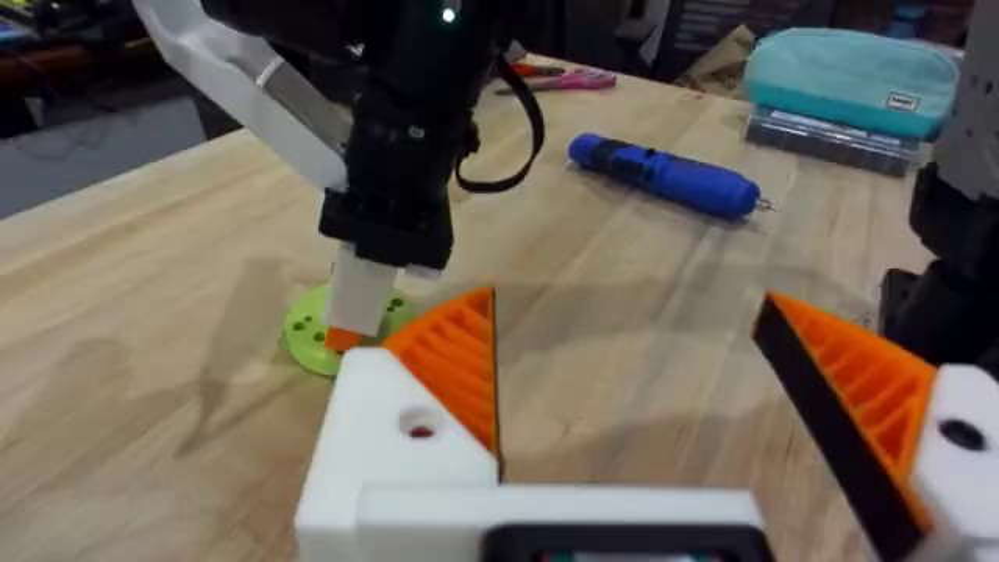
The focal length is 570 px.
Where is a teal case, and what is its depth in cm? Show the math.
Position in the image: (865, 80)
Opposite edges: (843, 123), (859, 34)
Size in pixels = √((859 − 843)² + (123 − 34)²) = 90 px
Physical size ≈ 10.9 cm
Distance from the camera = focal length × physical size ÷ size in pixels = 570 × 10.9 ÷ 90 = 69.0 cm
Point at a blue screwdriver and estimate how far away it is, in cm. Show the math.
Position in the image: (698, 184)
Opposite edges: (568, 149), (774, 207)
Size in pixels = √((774 − 568)² + (207 − 149)²) = 214 px
Physical size ≈ 22.9 cm
Distance from the camera = focal length × physical size ÷ size in pixels = 570 × 22.9 ÷ 214 = 61.0 cm
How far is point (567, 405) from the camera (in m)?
0.376
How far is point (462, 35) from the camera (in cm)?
23.0
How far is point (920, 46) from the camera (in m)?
0.685
